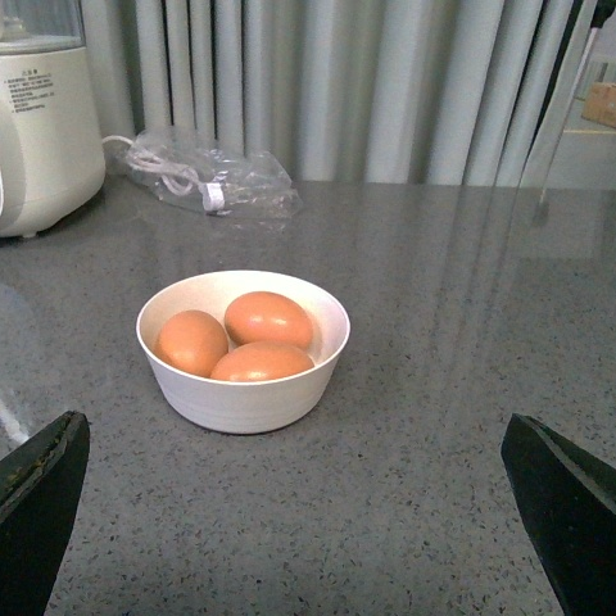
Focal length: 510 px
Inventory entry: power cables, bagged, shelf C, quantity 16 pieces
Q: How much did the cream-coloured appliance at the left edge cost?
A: The photo can't tell us what the appliance cost.
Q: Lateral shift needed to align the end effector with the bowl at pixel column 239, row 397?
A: 12 mm to the left
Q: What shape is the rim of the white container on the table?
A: Round
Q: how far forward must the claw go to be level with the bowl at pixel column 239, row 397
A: About 116 mm
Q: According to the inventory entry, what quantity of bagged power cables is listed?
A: 16 pieces
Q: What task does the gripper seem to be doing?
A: It seems to be reaching, with its jaws open, toward a bowl of brown eggs.
